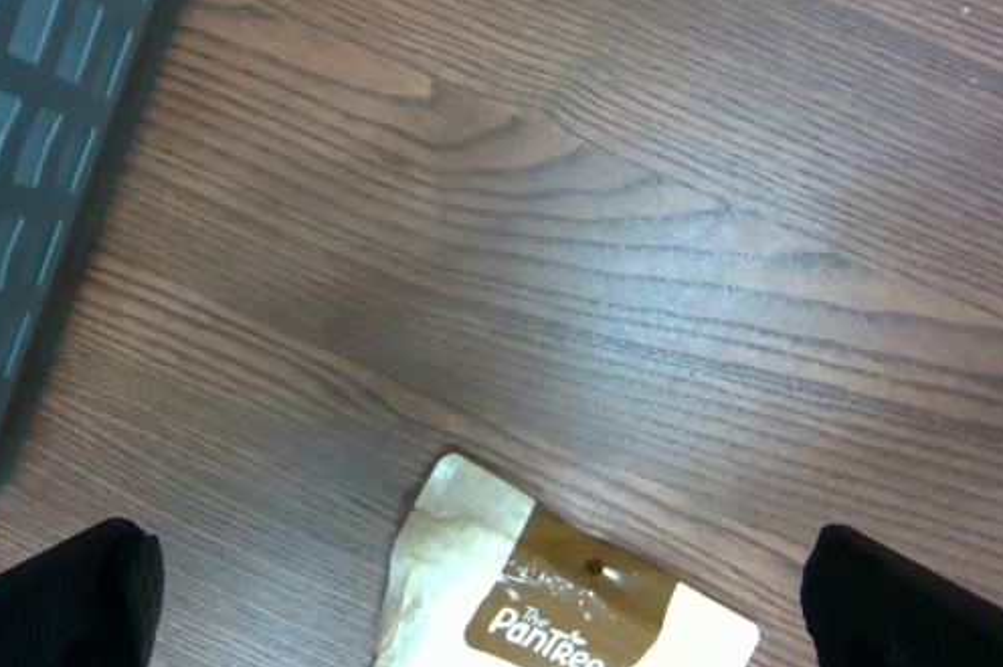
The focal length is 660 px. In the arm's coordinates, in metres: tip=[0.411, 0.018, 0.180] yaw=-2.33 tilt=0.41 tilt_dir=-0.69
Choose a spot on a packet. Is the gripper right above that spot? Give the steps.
Packet: pixel (524, 607)
Going straight down, the gripper lands at: (478, 387)
Gap right in the picture ≈ 0.020 m
Gap up in the picture ≈ -0.086 m
Picture right, in the arm's axes = (cos(yaw), sin(yaw)) = (cos(-2.33), sin(-2.33)) = (-0.688, -0.725)
Picture up, in the arm's axes = (-sin(yaw), cos(yaw)) = (0.725, -0.688)
Move = gap right · picture right + gap up · picture up = 0.020 · (-0.688, -0.725) + (-0.086) · (0.725, -0.688) = (-0.076, 0.045) m
Goal = tip + move = (0.411, 0.018) + (-0.076, 0.045) = (0.335, 0.063) m
Length of the move = √((-0.076)² + 0.045²) = 0.088 m
Lined up (within 0.02 m)? 0.088 ≥ 0.02, so no
